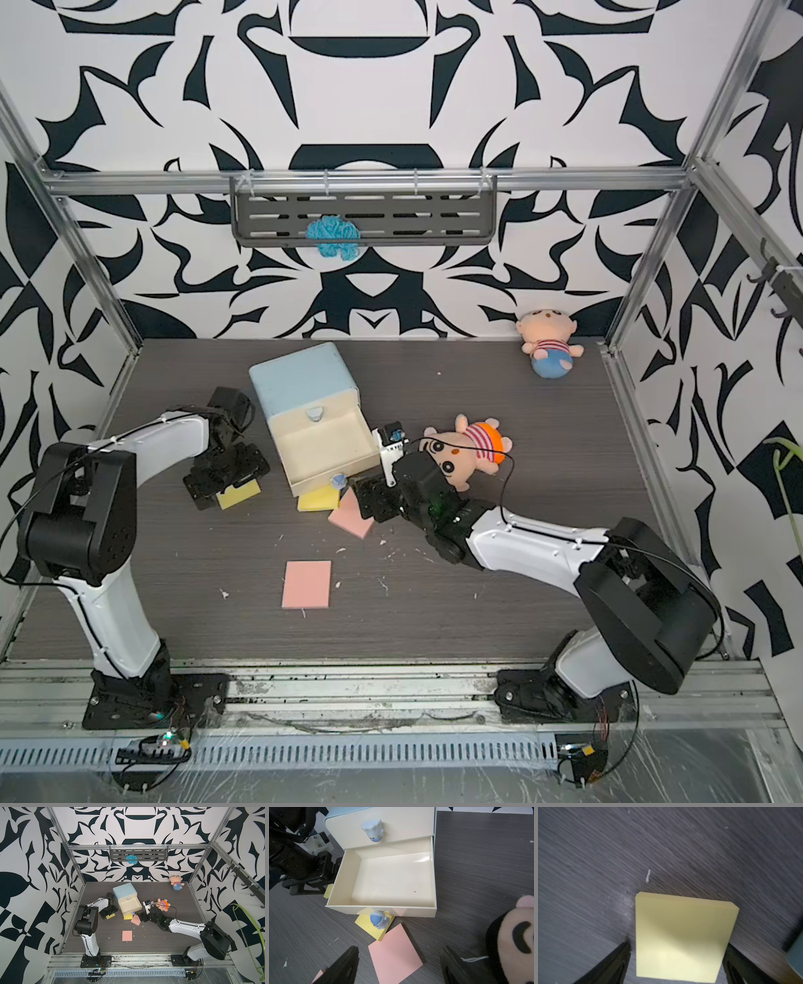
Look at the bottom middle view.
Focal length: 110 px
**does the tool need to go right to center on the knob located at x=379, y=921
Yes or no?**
no

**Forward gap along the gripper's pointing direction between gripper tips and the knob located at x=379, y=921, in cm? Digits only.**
5.8

